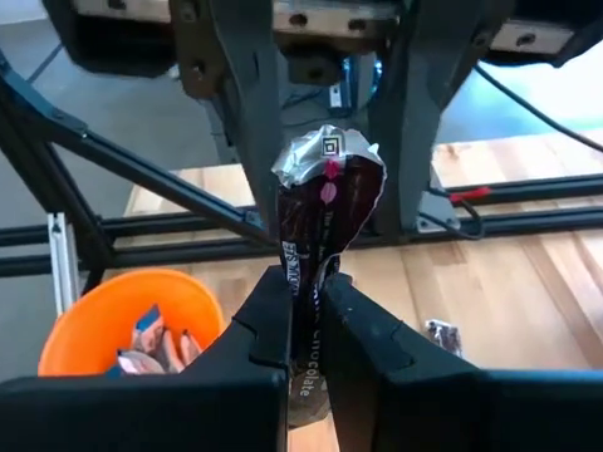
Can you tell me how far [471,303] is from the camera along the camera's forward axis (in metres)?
0.446

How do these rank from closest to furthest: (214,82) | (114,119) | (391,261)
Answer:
1. (214,82)
2. (391,261)
3. (114,119)

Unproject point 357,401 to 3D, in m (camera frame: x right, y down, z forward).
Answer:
(0.010, 0.030, 0.072)

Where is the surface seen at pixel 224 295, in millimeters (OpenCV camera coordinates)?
(-91, 82, 477)

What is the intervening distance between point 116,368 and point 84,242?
17.0 cm

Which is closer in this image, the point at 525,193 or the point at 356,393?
the point at 356,393

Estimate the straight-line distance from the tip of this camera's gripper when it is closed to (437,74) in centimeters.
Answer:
7.1

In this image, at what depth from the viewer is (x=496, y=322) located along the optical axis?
429 millimetres

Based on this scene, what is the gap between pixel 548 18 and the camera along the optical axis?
0.144 m

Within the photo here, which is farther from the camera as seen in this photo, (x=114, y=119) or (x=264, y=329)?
(x=114, y=119)

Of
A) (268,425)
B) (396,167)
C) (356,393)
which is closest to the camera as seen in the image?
(268,425)

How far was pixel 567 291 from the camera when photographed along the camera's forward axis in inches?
17.62

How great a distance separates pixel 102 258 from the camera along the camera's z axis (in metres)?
0.491

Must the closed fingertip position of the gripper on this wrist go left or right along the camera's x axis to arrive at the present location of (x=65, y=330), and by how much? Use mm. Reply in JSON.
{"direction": "left", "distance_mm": 200}

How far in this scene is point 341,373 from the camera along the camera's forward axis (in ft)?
0.264

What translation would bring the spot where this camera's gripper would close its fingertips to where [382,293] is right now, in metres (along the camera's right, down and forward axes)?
(0.086, 0.057, 0.352)

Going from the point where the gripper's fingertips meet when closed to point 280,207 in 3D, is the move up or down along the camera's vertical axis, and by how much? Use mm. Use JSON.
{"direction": "up", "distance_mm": 22}

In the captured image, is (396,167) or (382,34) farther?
(382,34)

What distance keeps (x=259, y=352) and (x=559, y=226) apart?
533mm

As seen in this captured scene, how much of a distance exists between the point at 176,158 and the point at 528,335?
5.755ft

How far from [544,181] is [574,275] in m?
0.136

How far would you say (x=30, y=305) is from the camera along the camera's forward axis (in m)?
1.490

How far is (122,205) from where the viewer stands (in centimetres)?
61.1

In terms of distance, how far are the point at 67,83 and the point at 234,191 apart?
2636mm

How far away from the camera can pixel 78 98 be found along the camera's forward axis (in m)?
2.441

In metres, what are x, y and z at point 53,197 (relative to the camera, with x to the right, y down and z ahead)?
(-0.264, -0.030, 0.418)

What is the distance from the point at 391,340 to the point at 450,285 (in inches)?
16.64
